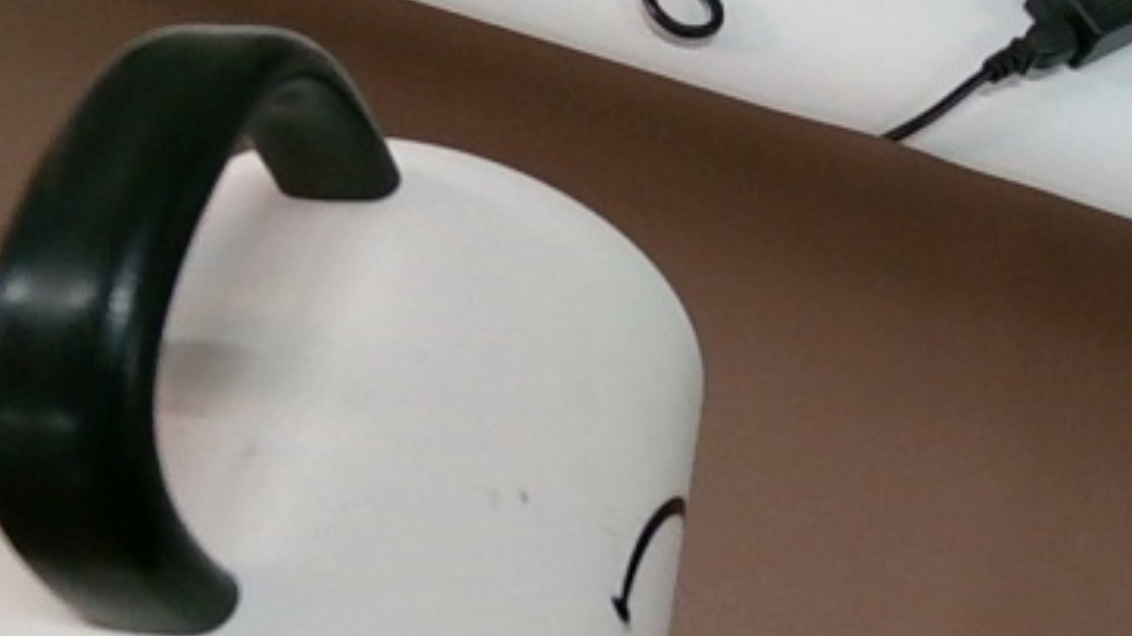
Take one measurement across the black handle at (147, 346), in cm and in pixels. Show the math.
True size ≈ 5.3 cm
Endpoints: (54, 586), (270, 31)
Size in pixels = √((270 - 54)² + (586 - 31)²) = 596 px
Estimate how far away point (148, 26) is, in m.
0.51
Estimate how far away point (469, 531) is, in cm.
12.9
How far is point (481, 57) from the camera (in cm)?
53.5
